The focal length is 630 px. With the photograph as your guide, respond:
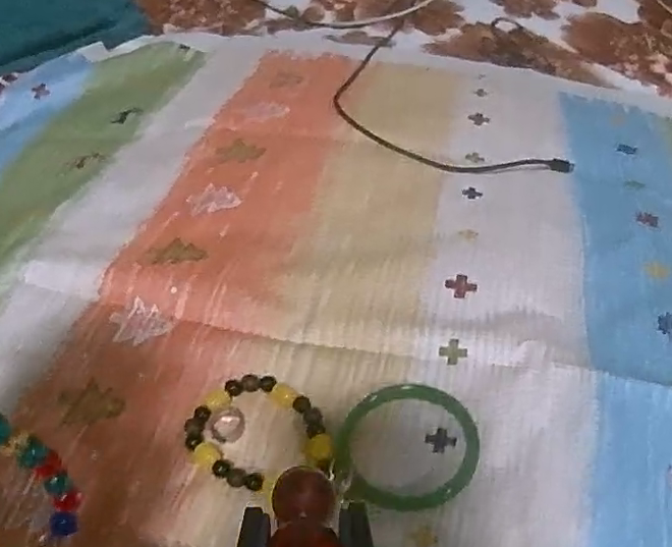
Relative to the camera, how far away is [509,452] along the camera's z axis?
30.4 centimetres

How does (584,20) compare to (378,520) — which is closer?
(378,520)

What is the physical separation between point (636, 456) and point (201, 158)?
1.304ft

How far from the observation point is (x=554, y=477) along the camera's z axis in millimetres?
291

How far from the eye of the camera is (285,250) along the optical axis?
0.43 m

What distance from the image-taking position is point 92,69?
66.2cm

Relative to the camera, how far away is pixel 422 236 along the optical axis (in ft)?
1.42

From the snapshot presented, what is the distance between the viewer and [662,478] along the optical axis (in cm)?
28.8

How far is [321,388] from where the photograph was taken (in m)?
0.34

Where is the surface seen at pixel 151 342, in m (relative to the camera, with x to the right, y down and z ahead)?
(-0.111, 0.040, 0.364)

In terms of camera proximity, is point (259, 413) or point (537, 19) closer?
point (259, 413)

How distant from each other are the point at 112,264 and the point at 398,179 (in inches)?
8.82

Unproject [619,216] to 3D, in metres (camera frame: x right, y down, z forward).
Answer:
(0.222, -0.051, 0.458)

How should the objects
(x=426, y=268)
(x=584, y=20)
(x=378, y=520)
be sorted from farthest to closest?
(x=584, y=20), (x=426, y=268), (x=378, y=520)

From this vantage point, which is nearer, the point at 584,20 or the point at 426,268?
the point at 426,268

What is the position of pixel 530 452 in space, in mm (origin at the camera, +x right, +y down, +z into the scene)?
(102, 90, 303)

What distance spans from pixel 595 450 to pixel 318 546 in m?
0.24

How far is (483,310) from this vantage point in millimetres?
379

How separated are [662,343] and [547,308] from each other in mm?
79

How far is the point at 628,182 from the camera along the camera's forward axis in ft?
1.63

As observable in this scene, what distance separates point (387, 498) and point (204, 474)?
93 mm

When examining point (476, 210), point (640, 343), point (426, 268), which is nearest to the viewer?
point (640, 343)

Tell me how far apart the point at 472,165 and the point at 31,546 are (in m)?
0.42
